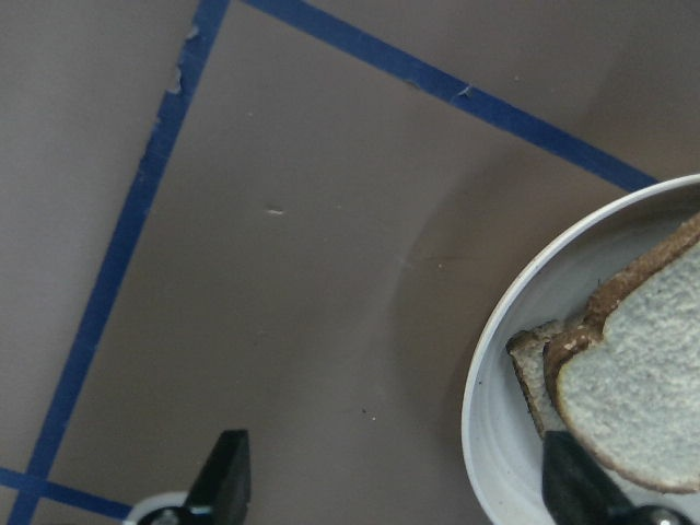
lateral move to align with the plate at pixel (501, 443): Right 0.057 metres.
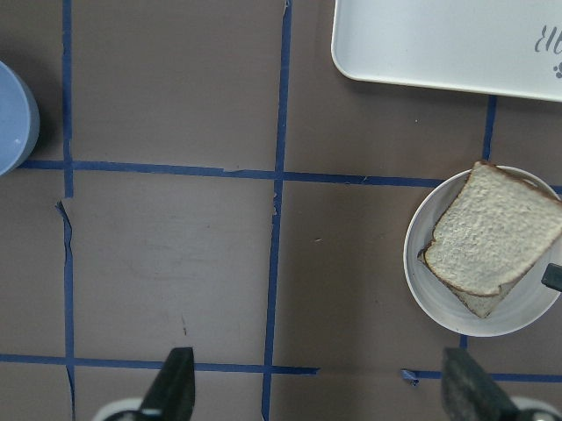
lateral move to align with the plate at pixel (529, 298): Right 0.284 metres.
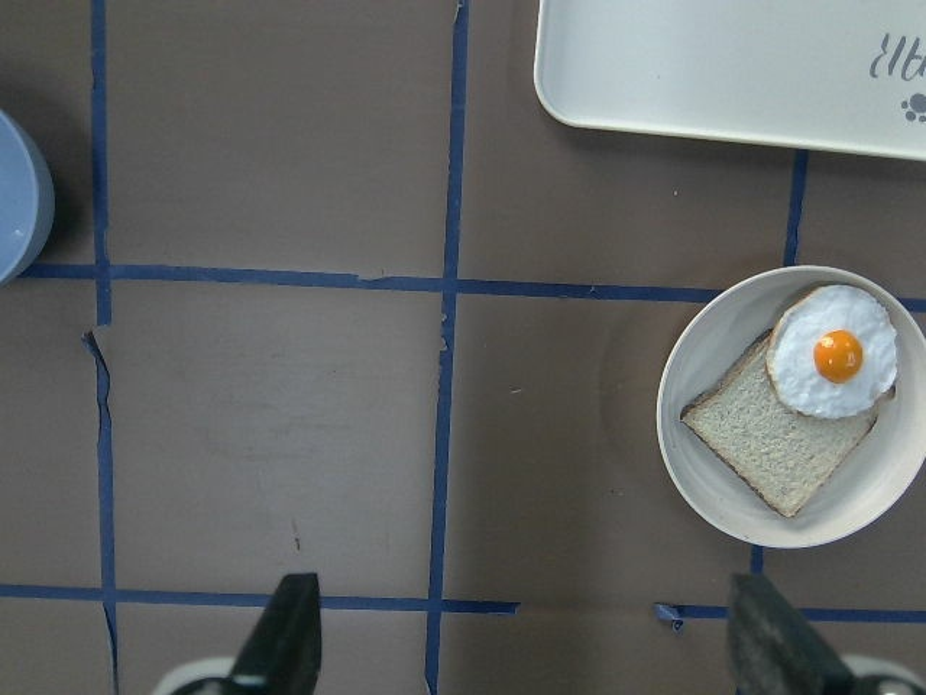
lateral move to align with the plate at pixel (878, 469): Right 0.286 metres.
